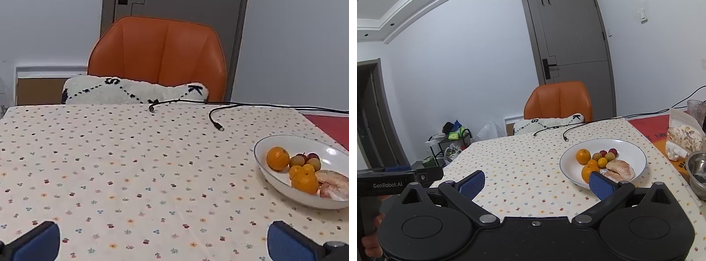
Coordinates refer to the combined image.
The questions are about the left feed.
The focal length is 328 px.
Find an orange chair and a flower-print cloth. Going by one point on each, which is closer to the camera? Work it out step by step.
Orange chair: at (159, 56), depth: about 113.2 cm
Flower-print cloth: at (124, 183), depth: about 44.7 cm
Compare the depths: 44.7 < 113.2
Answer: flower-print cloth
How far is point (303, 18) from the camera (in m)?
1.395
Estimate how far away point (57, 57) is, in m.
1.758
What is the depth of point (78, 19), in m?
1.694
